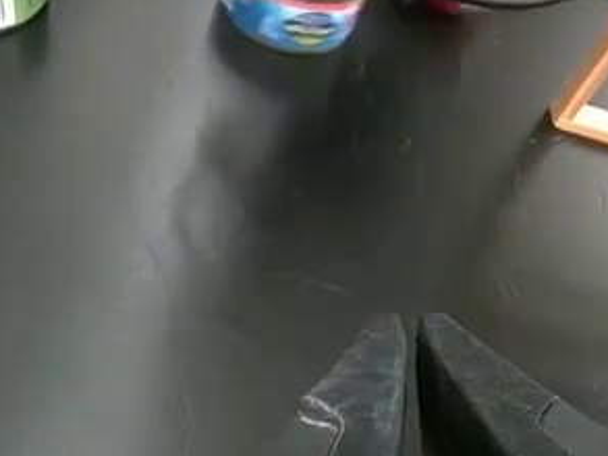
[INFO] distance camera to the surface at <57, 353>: 251 mm
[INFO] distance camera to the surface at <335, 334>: 282 mm
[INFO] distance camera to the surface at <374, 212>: 328 mm
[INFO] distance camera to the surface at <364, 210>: 327 mm
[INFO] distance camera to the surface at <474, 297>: 311 mm
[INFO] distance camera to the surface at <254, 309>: 280 mm
